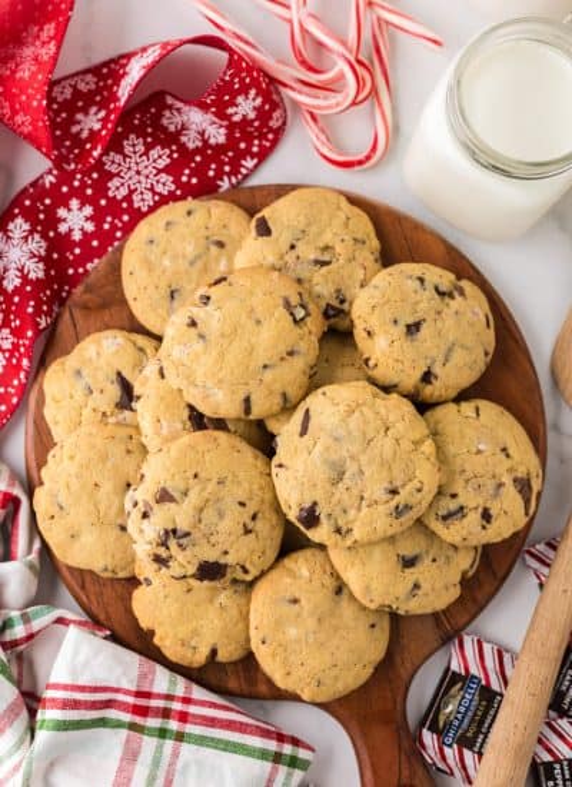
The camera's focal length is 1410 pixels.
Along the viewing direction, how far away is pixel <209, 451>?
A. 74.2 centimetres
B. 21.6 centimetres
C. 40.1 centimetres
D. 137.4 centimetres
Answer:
A
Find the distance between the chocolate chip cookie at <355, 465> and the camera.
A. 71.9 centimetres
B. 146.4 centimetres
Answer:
A
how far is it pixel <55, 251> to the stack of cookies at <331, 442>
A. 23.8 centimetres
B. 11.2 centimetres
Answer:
A
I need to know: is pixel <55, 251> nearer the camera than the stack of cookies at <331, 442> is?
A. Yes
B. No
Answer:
B
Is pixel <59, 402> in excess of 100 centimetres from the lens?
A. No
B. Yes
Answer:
A
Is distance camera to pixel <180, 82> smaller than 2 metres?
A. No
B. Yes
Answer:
B
